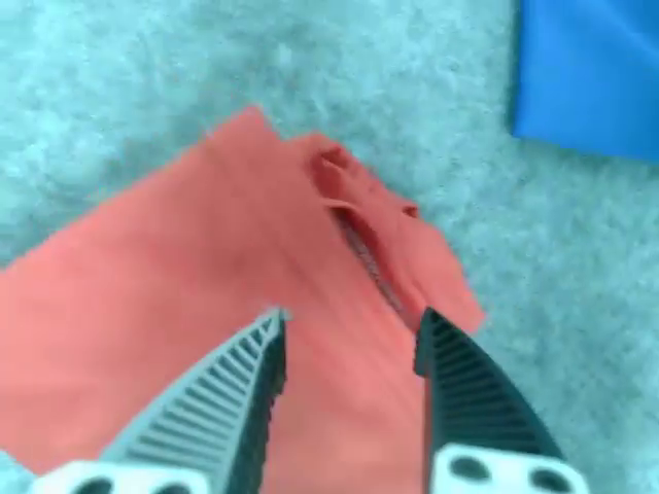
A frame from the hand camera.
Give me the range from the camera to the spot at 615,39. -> ~7.3 in
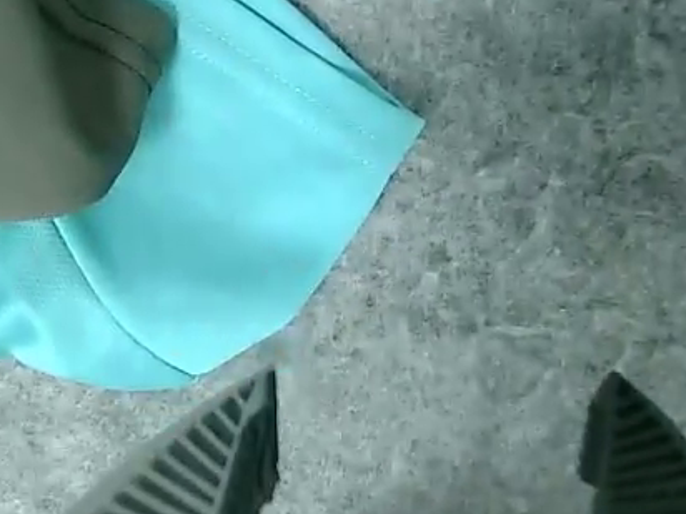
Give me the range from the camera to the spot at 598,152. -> ~8.5 in
